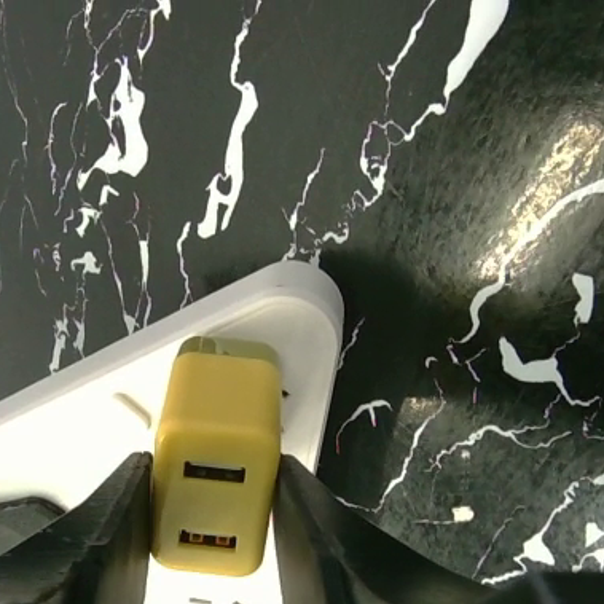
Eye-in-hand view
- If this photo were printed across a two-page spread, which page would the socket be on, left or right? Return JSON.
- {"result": "left"}
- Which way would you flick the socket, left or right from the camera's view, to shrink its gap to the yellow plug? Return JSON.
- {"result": "right"}
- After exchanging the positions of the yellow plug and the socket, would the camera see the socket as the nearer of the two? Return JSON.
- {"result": "yes"}
